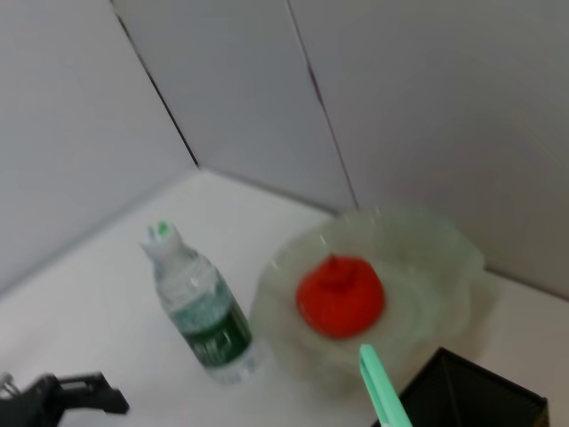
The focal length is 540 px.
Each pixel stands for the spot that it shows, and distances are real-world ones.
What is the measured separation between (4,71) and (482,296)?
0.674 metres

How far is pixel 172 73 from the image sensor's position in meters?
0.802

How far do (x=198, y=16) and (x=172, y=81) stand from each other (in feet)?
0.617

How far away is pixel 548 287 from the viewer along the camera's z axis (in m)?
0.484

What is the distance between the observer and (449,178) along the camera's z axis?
0.500m

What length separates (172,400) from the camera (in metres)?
0.534

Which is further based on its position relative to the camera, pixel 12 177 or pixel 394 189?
pixel 12 177

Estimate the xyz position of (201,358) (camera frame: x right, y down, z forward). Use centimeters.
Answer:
(-8.4, 13.5, 50.7)

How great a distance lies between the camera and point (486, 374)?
1.067ft

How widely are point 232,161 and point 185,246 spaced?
0.395 m

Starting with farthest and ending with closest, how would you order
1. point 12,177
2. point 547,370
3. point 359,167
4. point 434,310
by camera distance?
point 12,177, point 359,167, point 434,310, point 547,370

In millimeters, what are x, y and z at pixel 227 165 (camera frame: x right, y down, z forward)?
(-103, -81, 874)

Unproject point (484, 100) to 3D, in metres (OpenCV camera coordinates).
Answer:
(0.148, -0.087, 0.415)

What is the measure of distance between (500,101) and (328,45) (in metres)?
0.178

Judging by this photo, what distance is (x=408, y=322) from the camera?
0.509 metres

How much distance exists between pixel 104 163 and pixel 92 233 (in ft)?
0.394

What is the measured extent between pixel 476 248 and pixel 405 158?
110 mm

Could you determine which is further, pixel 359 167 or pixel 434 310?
pixel 359 167

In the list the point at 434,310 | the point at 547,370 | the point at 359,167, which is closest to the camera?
the point at 547,370

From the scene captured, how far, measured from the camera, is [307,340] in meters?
0.523

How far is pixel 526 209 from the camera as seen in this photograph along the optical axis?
1.472ft

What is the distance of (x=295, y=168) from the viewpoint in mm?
710

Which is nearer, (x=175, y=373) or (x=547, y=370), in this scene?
(x=547, y=370)
